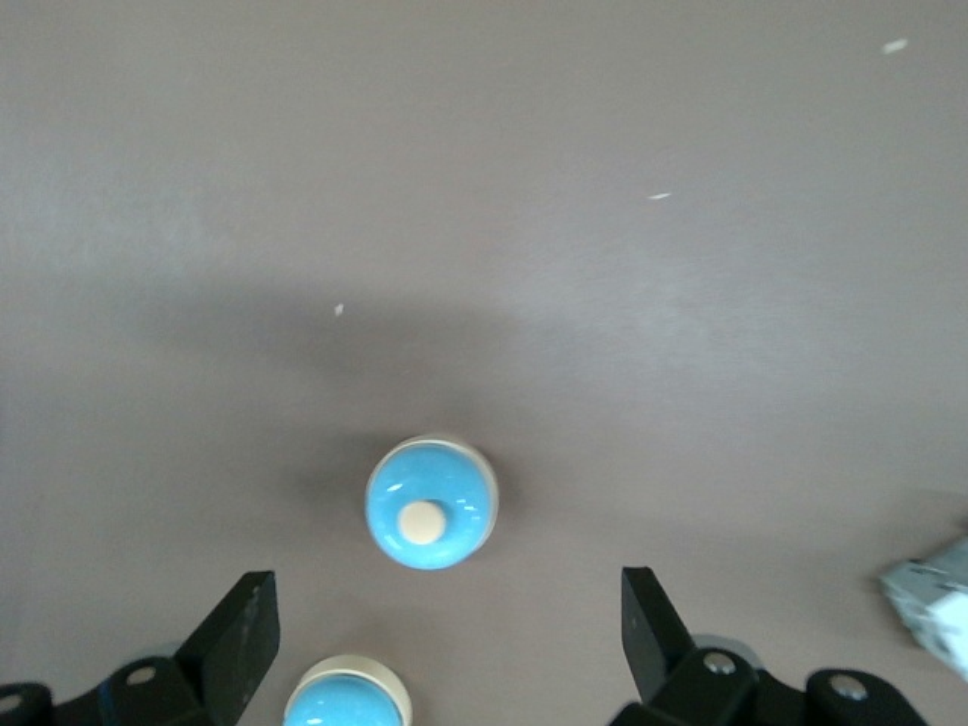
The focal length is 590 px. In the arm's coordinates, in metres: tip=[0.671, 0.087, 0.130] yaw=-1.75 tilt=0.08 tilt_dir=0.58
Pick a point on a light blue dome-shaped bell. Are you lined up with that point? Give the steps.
Light blue dome-shaped bell: at (431, 492)
Where the gripper would land: (474, 486)
Gap right in the image ≈ -0.017 m
Gap up in the image ≈ 0.000 m
Image right, in the arm's axes = (cos(yaw), sin(yaw)) = (cos(-1.75), sin(-1.75)) = (-0.178, -0.984)
Image up, in the arm's axes = (-sin(yaw), cos(yaw)) = (0.984, -0.178)
Move = gap right × image right + gap up × image up = -0.017 × (-0.178, -0.984) + 0.000 × (0.984, -0.178) = (0.003, 0.017) m
Goal = tip + move = (0.671, 0.087) + (0.003, 0.017) = (0.674, 0.104) m
Distance to move = √(0.003² + 0.017²) = 0.017 m
Lined up (within 0.02 m)? 0.017 < 0.02, so yes
